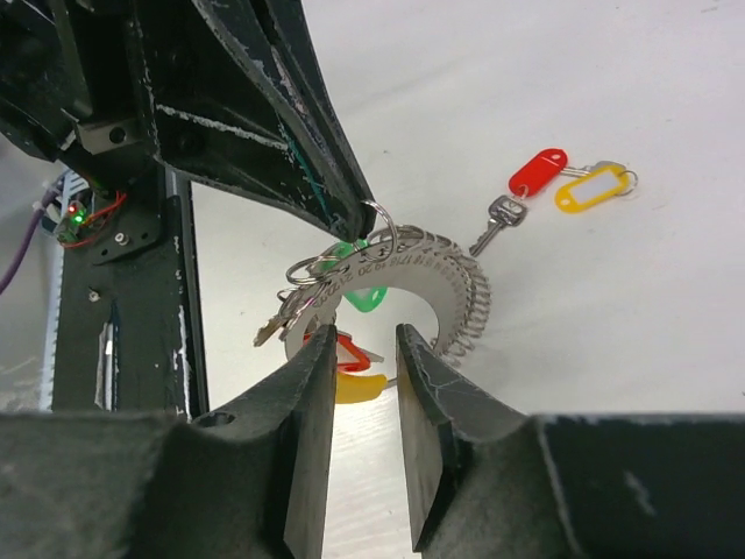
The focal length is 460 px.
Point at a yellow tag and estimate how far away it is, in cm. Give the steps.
Position in the image: (603, 183)
Edges: (557, 205), (625, 173)
Size in the image = sqrt((625 - 557)**2 + (205 - 173)**2) = 75 px
True size ~ 4.9 cm
Depth = focal length * true size / size in the image = 460 * 4.9 / 75 = 30.1 cm
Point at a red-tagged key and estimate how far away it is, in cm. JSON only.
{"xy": [531, 179], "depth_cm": 31.7}
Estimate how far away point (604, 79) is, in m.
0.341
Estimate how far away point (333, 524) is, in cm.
25.9
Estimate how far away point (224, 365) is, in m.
0.323
